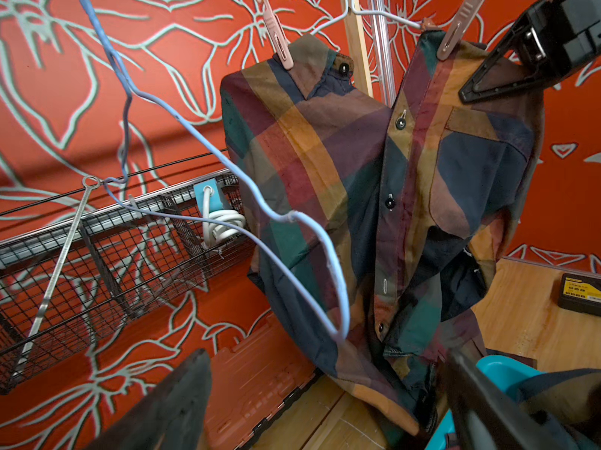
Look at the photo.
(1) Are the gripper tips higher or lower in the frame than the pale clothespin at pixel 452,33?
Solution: In the frame, the gripper tips appear lower than the pale clothespin at pixel 452,33.
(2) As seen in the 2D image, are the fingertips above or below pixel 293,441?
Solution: The fingertips appear above pixel 293,441 in the 2D image.
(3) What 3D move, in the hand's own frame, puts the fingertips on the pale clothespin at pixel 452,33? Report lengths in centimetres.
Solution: Go 13.3 cm to the right, 13.1 cm up and 26.0 cm forward.
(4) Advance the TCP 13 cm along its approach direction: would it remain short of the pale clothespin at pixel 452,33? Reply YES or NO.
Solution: YES
